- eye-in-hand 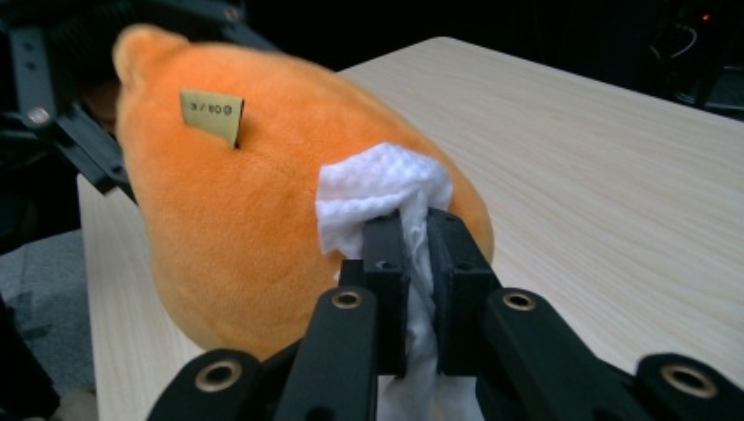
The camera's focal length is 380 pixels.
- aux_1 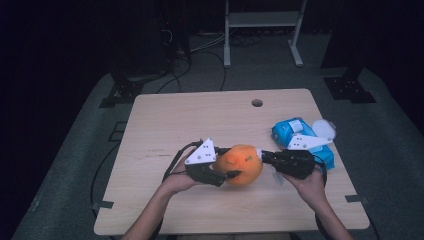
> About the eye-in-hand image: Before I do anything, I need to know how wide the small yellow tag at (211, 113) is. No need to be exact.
1 centimetre
